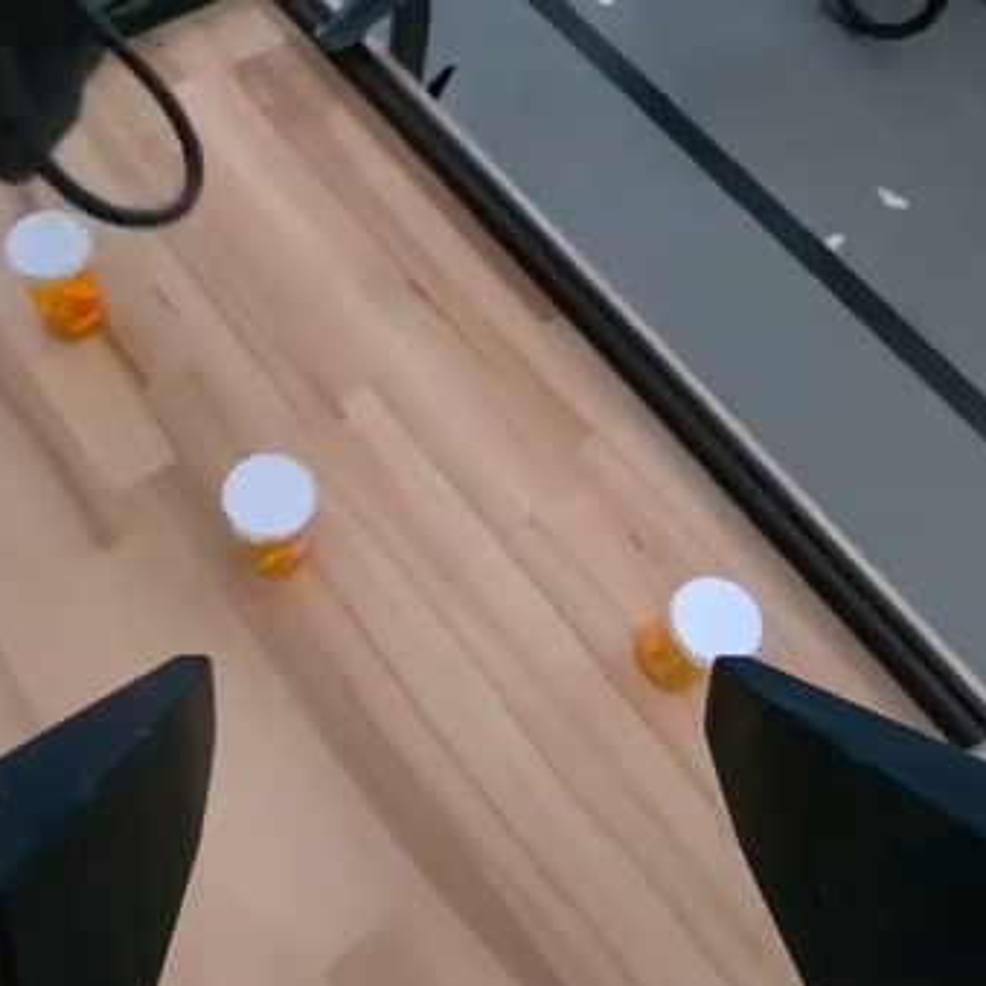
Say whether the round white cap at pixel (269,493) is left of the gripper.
yes
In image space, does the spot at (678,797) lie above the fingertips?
No.
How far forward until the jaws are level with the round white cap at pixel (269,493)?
Close to 34.5 centimetres.
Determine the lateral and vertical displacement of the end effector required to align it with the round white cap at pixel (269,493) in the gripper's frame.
The gripper should go 6.8 centimetres left and 9.1 centimetres down.
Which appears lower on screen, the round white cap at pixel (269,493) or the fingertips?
In the image, the fingertips appear lower than the round white cap at pixel (269,493).
